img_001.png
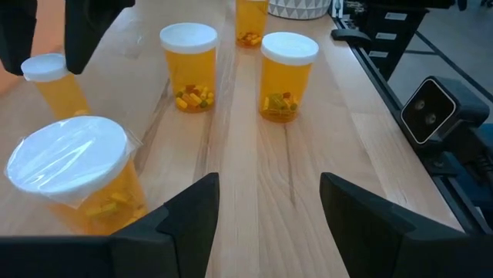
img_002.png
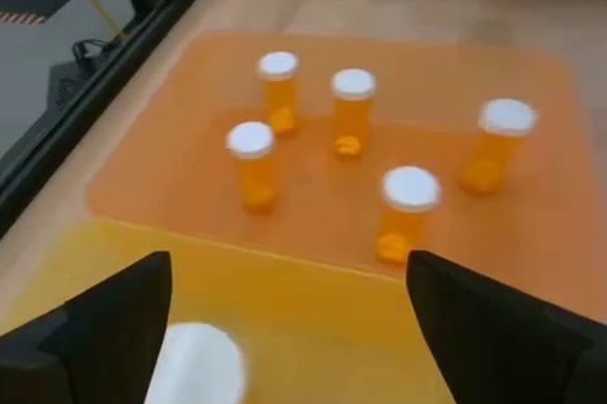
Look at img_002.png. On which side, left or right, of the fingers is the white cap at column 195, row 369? left
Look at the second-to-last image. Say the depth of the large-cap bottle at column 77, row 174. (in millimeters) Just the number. 96
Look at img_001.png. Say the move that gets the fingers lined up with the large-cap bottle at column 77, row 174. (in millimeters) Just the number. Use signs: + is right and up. (-77, 10)
